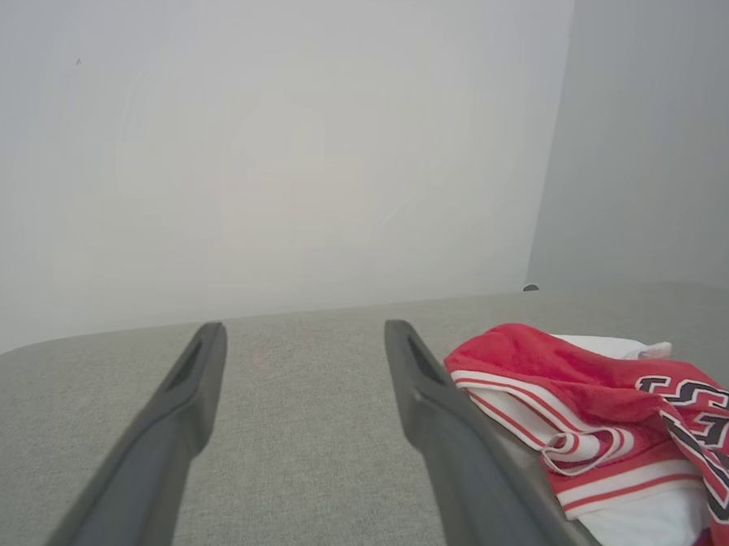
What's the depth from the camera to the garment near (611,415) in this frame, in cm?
27.0
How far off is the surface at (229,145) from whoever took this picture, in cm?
63.0
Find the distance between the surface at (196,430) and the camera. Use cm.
7.4
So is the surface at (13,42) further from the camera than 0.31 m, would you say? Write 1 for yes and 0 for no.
1
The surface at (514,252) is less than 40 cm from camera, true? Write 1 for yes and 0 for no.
0
